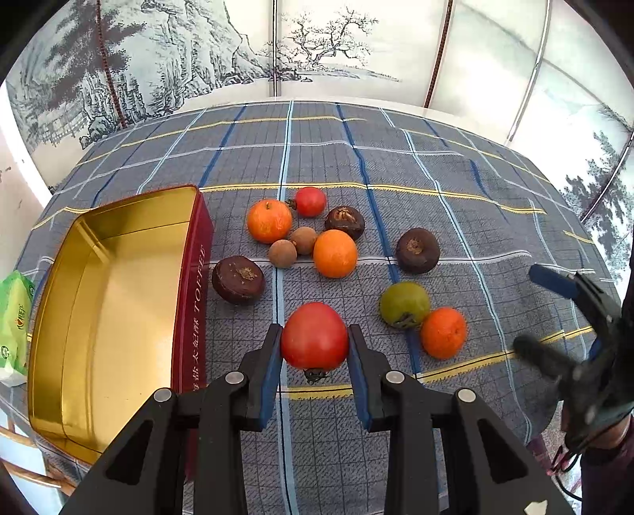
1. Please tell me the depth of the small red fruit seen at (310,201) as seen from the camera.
22.8 cm
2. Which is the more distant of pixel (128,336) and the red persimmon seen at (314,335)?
Pixel (128,336)
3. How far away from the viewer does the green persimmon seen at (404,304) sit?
16.2 cm
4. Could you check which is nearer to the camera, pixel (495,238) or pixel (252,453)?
Pixel (252,453)
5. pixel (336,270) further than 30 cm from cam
No
